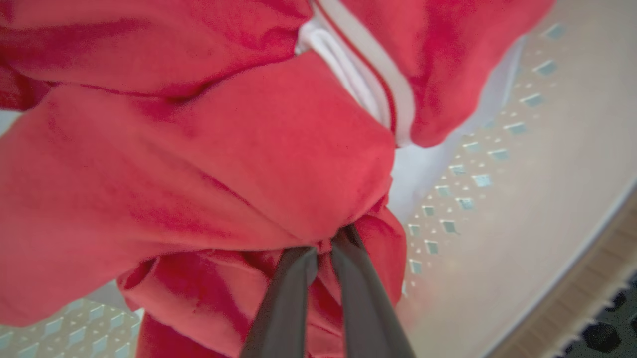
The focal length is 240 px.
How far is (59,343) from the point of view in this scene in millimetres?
131

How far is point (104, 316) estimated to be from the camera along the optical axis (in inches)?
6.12

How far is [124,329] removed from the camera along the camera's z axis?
0.513 ft

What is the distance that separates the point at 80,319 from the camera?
14.7cm
